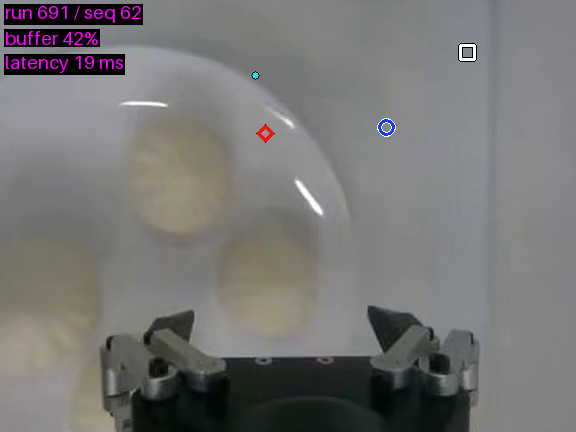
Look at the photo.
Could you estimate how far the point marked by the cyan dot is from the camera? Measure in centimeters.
About 35.4cm
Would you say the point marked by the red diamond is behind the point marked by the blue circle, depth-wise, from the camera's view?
No
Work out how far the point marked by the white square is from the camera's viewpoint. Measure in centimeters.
About 47.0cm
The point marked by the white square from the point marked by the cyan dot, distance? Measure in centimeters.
About 25.6cm
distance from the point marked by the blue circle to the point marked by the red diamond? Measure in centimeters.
About 13.8cm
